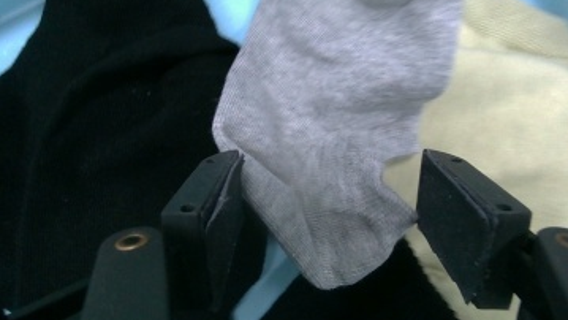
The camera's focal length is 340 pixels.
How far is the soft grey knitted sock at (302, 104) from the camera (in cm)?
11.0
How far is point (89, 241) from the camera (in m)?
0.12
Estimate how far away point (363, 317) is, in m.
0.12
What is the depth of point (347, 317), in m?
0.12
